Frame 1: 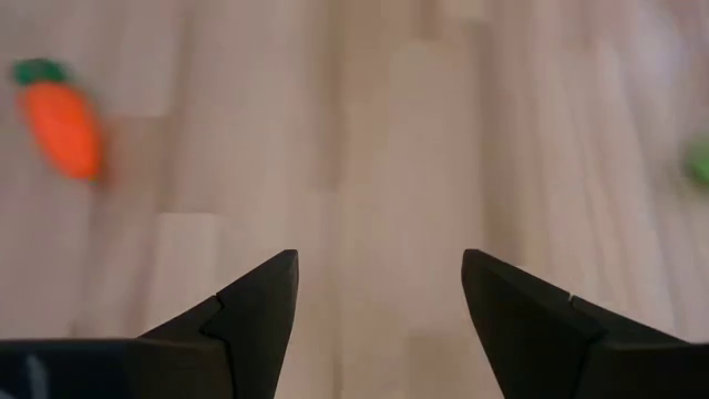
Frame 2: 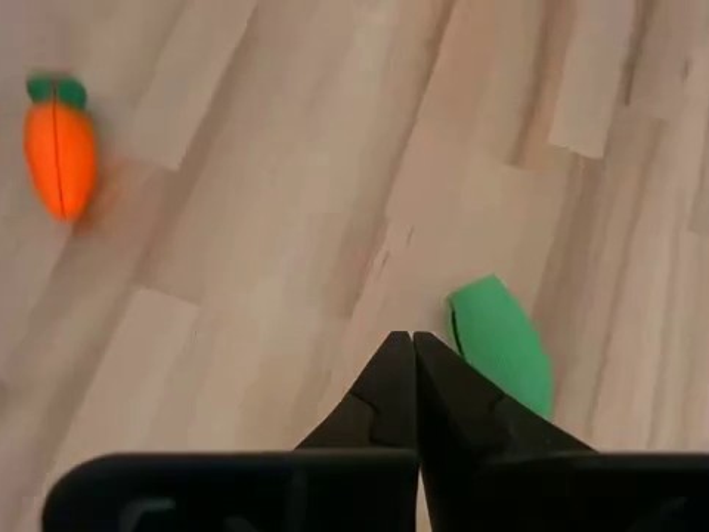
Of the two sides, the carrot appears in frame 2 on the left.
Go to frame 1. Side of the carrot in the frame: left.
